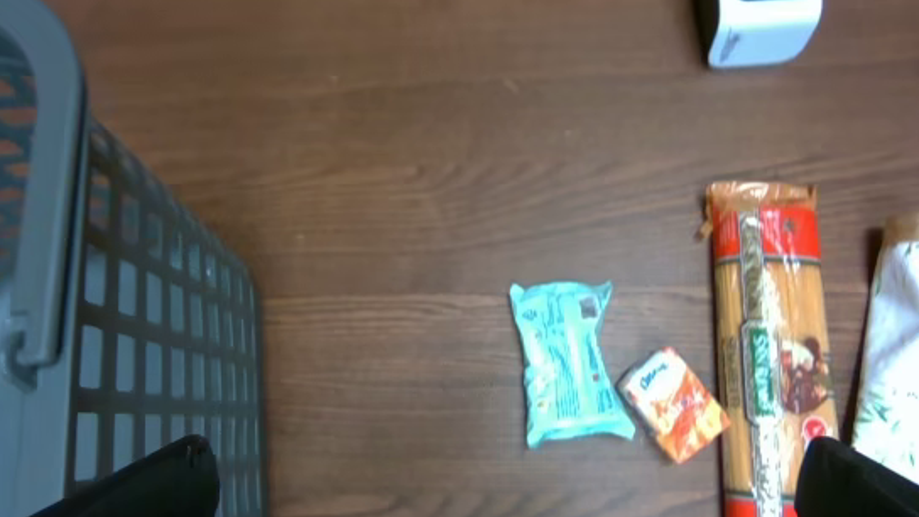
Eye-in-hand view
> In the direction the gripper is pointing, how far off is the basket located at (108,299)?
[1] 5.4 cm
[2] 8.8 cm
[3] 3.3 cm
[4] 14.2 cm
4
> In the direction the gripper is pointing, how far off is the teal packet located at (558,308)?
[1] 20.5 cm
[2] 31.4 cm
2
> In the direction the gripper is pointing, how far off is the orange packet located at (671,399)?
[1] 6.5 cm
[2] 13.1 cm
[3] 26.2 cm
3
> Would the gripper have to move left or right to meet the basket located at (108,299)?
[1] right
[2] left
2
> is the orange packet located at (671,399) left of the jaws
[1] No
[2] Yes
1
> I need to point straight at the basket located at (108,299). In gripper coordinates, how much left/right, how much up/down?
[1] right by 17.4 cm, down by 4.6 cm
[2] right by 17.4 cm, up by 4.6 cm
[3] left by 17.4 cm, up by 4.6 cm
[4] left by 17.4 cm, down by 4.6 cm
4
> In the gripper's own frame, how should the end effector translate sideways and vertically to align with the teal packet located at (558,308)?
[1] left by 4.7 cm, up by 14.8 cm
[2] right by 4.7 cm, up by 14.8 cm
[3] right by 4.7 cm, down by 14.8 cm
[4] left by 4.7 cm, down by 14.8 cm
3
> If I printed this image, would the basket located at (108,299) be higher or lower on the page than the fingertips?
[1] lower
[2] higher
2
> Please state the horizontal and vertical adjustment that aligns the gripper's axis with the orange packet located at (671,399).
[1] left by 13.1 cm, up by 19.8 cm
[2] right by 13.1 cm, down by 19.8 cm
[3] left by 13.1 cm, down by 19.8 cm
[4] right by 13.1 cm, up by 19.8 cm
2
